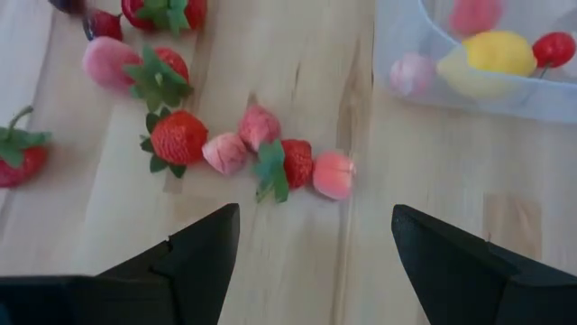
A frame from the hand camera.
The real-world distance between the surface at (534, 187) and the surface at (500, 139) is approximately 0.041 metres.
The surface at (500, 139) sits 0.214 metres from the camera.
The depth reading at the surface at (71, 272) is 0.175 metres.
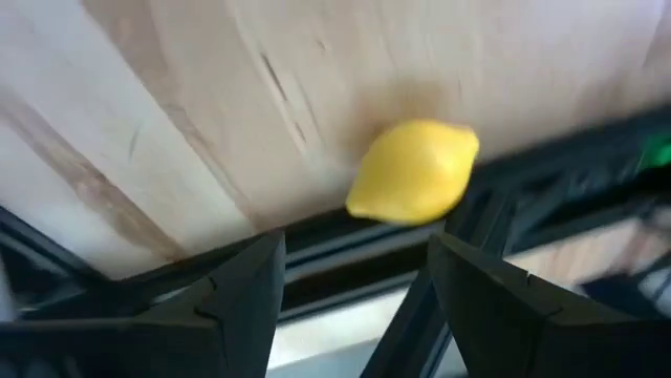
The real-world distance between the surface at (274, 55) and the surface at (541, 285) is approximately 0.115 metres.
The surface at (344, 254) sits 0.191 metres from the camera.
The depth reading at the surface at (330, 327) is 0.284 metres.
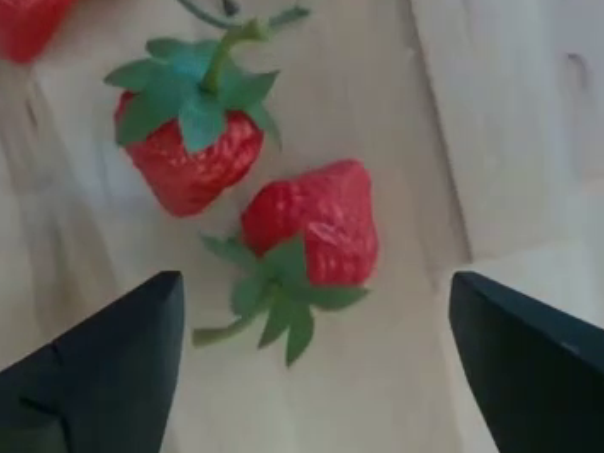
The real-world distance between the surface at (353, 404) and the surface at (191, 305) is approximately 0.050 metres.
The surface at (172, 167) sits 0.110 metres from the camera.
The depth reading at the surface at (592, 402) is 0.073 metres.
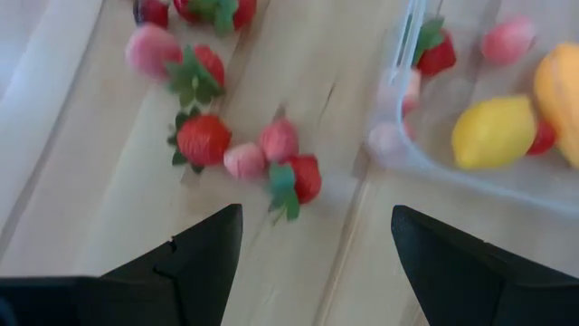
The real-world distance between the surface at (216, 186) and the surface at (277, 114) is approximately 0.065 metres.
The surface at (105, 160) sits 0.197 metres from the camera.
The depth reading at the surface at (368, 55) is 0.214 metres.
